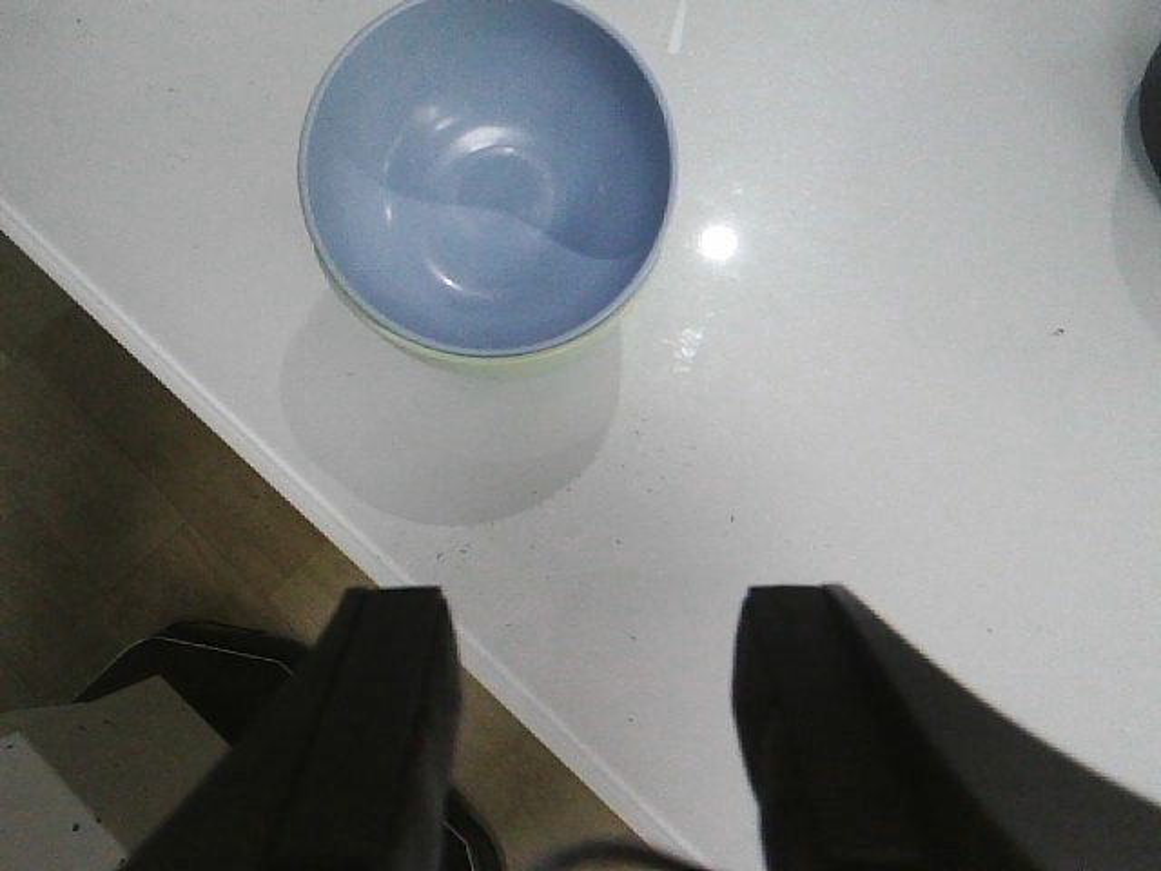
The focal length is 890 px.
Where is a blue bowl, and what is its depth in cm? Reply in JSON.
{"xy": [485, 158], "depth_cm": 37.4}
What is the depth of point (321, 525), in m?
0.35
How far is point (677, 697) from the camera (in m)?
0.33
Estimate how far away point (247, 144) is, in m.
0.41
